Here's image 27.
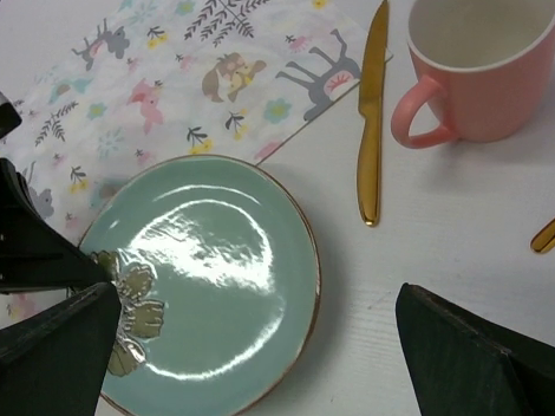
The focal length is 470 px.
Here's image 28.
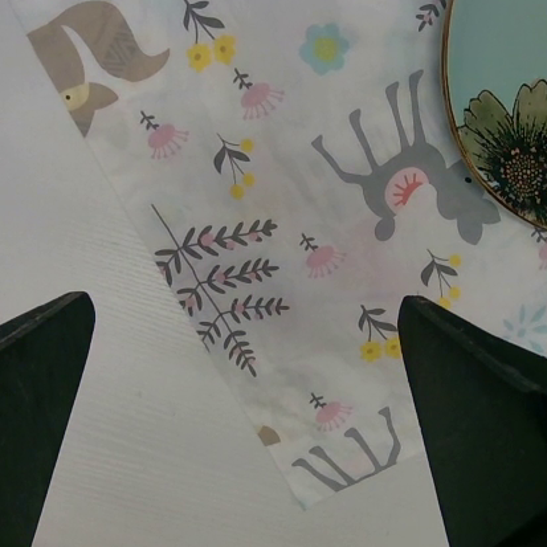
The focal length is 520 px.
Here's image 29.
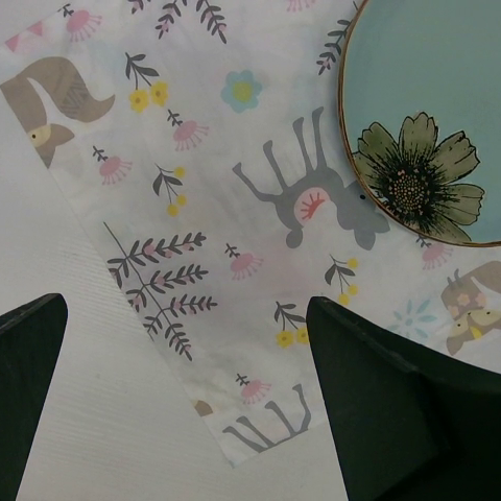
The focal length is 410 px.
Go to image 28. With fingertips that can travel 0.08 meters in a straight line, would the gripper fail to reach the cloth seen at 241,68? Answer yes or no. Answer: Yes
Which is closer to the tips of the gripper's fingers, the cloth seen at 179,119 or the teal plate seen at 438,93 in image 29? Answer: The cloth
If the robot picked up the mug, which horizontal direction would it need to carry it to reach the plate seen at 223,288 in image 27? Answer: Left
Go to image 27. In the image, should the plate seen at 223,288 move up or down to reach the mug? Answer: Up
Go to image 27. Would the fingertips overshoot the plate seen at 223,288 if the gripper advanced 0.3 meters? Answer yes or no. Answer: Yes
